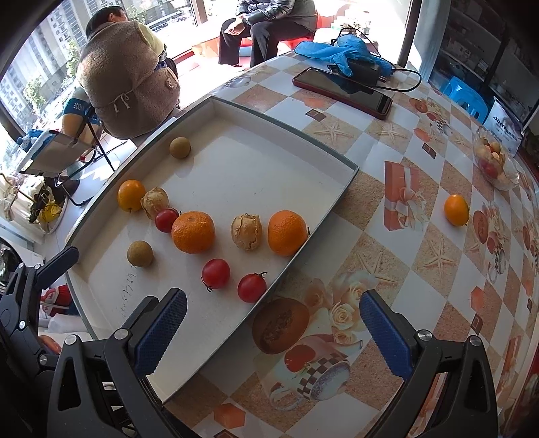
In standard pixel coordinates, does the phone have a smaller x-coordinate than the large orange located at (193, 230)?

No.

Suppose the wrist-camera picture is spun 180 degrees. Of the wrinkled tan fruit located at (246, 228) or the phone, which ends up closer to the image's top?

The wrinkled tan fruit.

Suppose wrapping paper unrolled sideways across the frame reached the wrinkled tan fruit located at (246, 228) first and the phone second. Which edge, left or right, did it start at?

Left.

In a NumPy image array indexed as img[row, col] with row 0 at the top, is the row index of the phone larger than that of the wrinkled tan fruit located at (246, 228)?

No.

